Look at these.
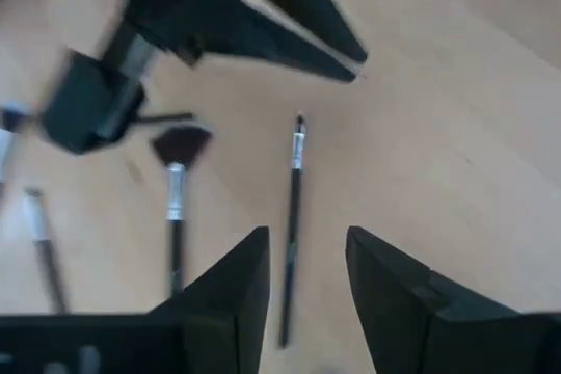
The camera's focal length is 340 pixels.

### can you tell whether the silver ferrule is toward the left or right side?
left

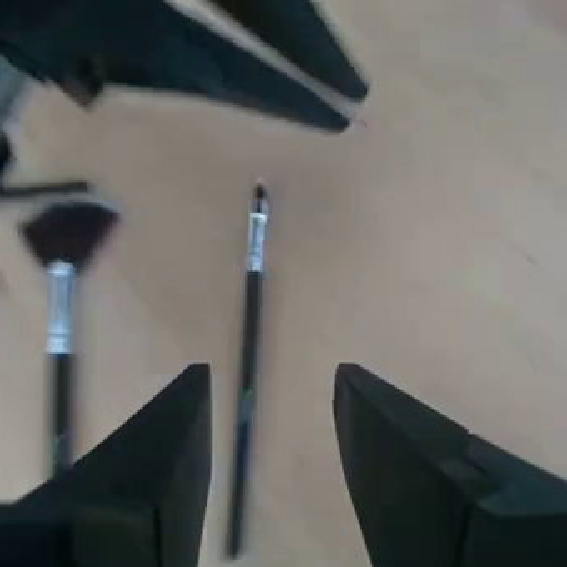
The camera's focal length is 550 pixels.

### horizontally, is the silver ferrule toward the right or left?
left

